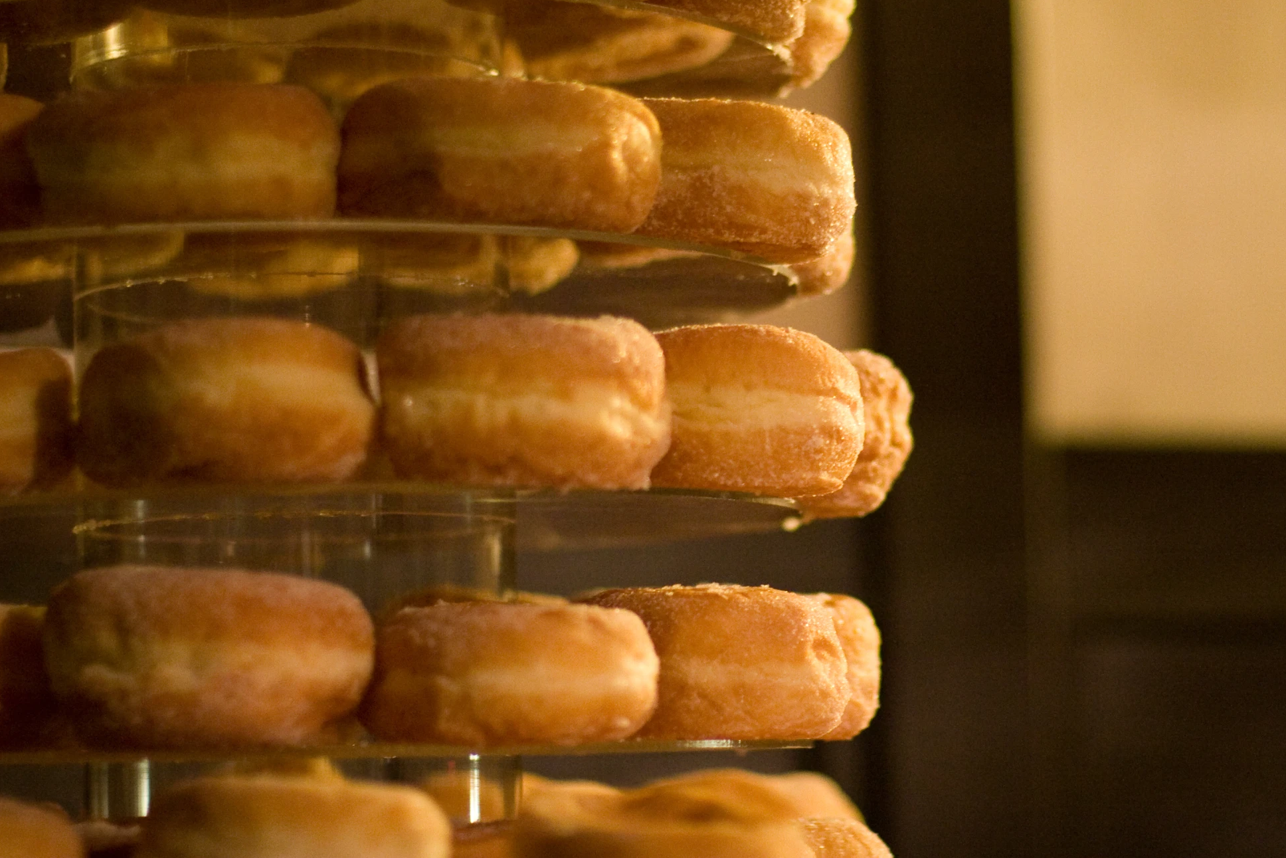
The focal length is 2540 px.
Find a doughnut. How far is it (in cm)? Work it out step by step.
Position in the image: (204, 655)
Opposite edges: (45, 649), (370, 662)
Apparent size = √((370 − 45)² + (662 − 649)²) = 325 px
Actual size ≈ 8.5 cm
Depth = focal length × actual size ÷ apparent size = 2540 × 8.5 ÷ 325 = 66.4 cm
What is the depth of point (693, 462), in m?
0.72
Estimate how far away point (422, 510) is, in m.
0.74
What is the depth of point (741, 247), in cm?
76.2
